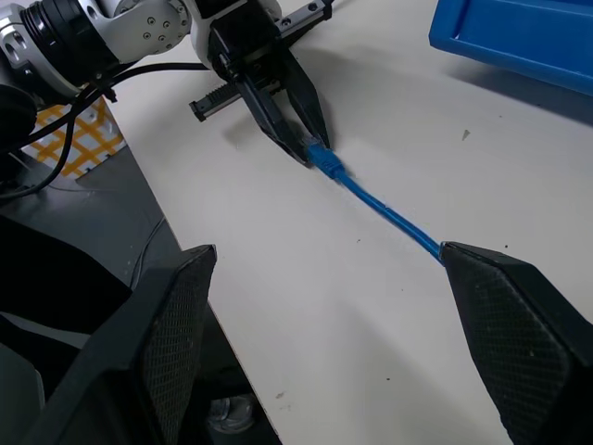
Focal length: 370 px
How far is the spot at pixel (375,408) from me, looking through this camera, in centimeters?
15.6
What's the distance to the spot at pixel (138,37) from the camera position, in centimeters?
26.2
Is the spot at pixel (533,174) further back in the scene than the spot at pixel (20,47)? (Y/N)
N.
